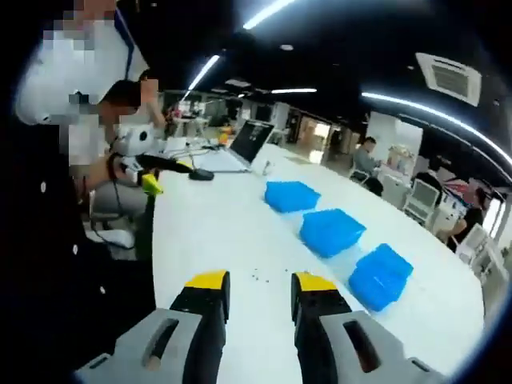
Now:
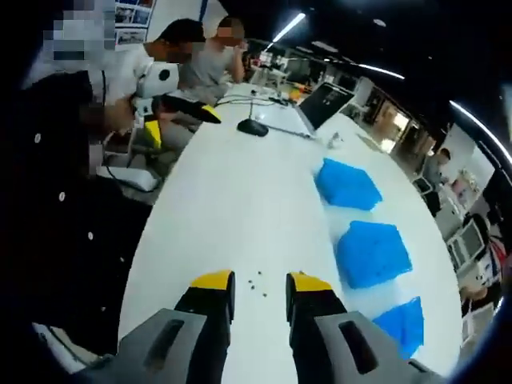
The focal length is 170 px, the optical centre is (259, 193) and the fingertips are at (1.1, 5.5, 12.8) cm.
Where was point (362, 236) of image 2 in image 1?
[315, 222]
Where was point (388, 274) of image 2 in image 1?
[349, 240]
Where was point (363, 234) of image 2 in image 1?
[316, 220]
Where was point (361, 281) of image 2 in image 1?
[329, 249]
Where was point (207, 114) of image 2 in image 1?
[182, 166]
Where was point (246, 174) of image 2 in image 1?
[212, 211]
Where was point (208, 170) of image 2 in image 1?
[182, 214]
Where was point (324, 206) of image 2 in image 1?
[279, 215]
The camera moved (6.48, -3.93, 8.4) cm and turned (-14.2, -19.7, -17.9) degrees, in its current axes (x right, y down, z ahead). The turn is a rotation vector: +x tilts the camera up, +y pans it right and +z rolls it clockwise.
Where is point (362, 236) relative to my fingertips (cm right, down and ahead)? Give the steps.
In image 1: (315, 222)
Lens distortion: too large to triangulate
Depth: about 26.3 cm
Right of the camera: about 18.8 cm
Down from the camera: about 7.9 cm
Offset = (right, down, depth) - fingertips = (18.8, 7.9, 26.3) - (1.1, 5.5, 12.8) = (17.7, 2.4, 13.5) cm
Is that point where the fingertips would close? no
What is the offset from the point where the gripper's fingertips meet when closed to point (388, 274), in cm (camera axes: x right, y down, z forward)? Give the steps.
In image 1: (349, 240)
Lens distortion: too large to triangulate
Depth: about 21.7 cm
Right of the camera: about 23.7 cm
Down from the camera: about 15.0 cm
Offset = (right, down, depth) - fingertips = (23.7, 15.0, 21.7) - (1.1, 5.5, 12.8) = (22.6, 9.5, 8.9) cm
Is that point where the fingertips would close? no
